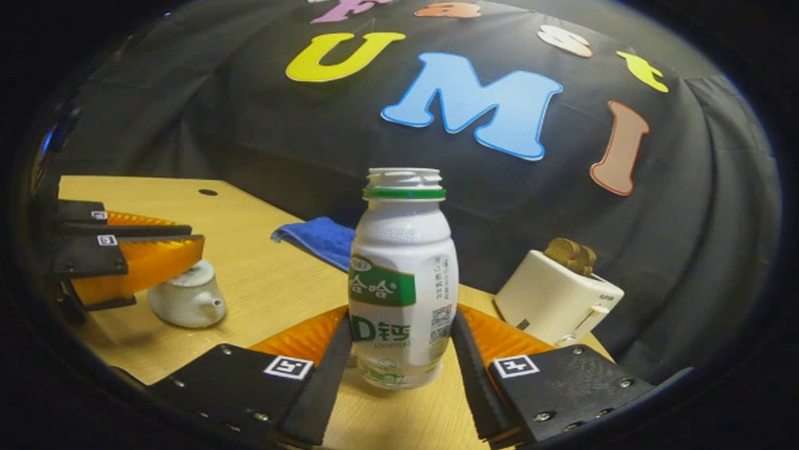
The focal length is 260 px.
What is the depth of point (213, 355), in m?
0.07
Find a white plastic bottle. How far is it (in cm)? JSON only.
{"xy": [404, 271], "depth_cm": 11.1}
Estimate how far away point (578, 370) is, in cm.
6.0
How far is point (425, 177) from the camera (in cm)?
11.1
